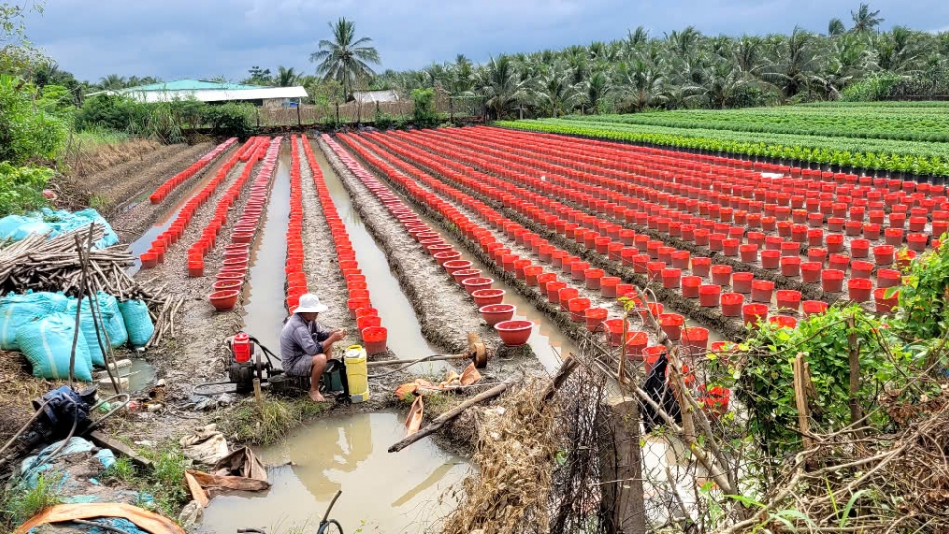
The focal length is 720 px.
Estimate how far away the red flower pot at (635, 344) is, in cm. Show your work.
Edge pixels: (638, 331), (638, 360)
Actual span: about 28.7 cm
Span in pixels = 360 - 331 = 29 px
Depth = focal length * actual span / span in pixels = 720 * 28.7 / 29 = 712.6 cm
